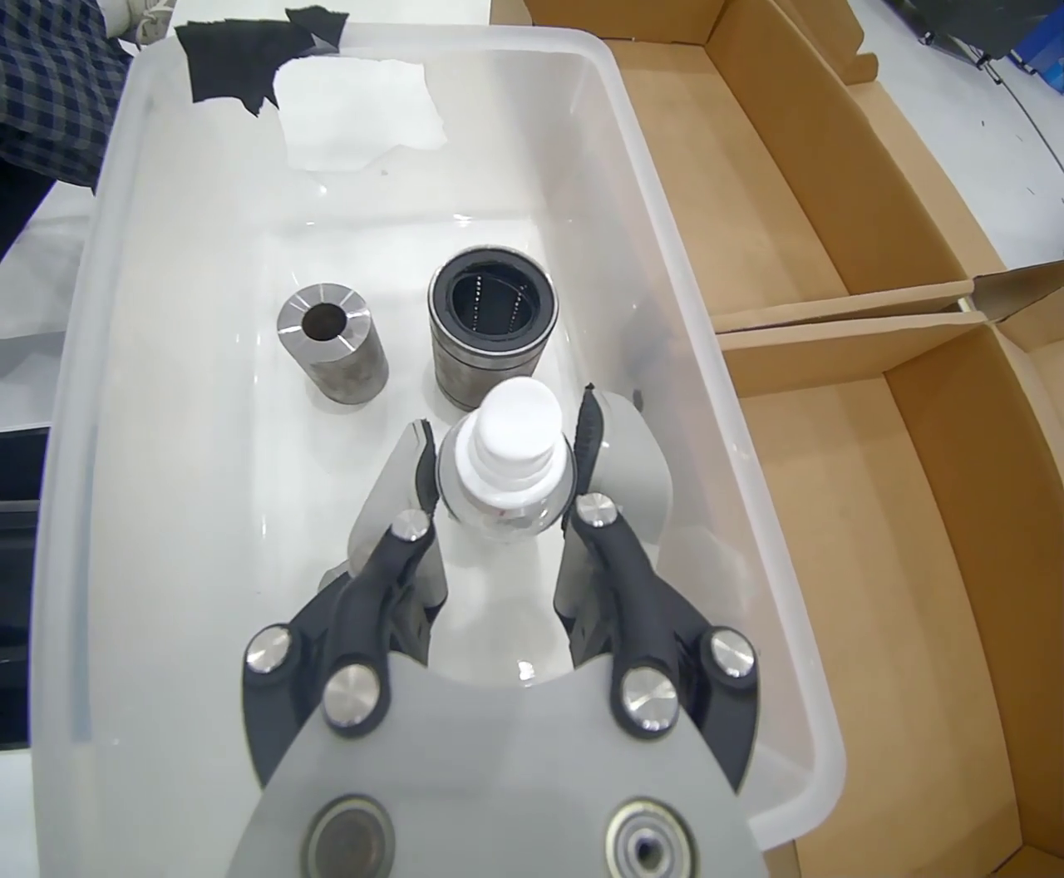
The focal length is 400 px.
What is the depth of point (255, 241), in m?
0.227
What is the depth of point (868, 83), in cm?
39.6
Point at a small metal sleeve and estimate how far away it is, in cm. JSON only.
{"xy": [332, 342], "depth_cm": 16.2}
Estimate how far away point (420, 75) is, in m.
0.169
